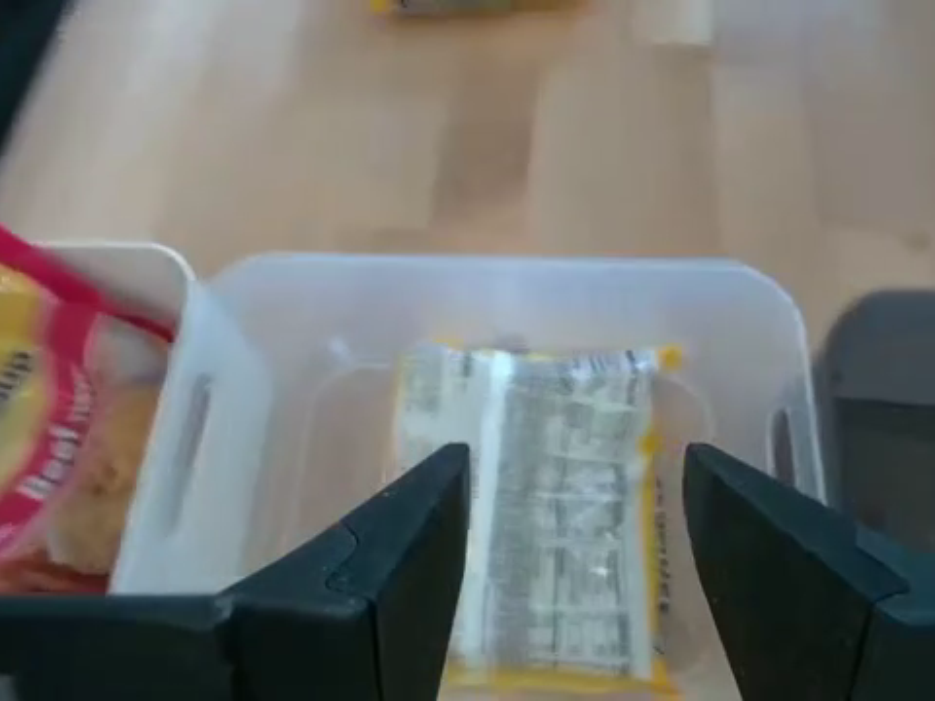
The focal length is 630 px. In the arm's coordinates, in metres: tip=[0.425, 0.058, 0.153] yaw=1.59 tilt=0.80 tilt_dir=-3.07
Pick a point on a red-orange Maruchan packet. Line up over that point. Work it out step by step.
Red-orange Maruchan packet: pixel (14, 341)
Where the gripper would land: (566, 569)
Gap right in the image ≈ -0.180 m
Gap up in the image ≈ 0.064 m
Image right, in the arm's axes = (cos(yaw), sin(yaw)) = (cos(1.59), sin(1.59)) = (-0.019, 1.000)
Image up, in the arm's axes = (-sin(yaw), cos(yaw)) = (-1.000, -0.019)
Move = gap right · image right + gap up · image up = -0.180 · (-0.019, 1.000) + 0.064 · (-1.000, -0.019) = (-0.061, -0.181) m
Target = tip + move = (0.425, 0.058) + (-0.061, -0.181) = (0.364, -0.123) m
Distance to move = √((-0.061)² + (-0.181)²) = 0.191 m
Lined up before moving (within 0.02 m)? 0.191 ≥ 0.02, so no
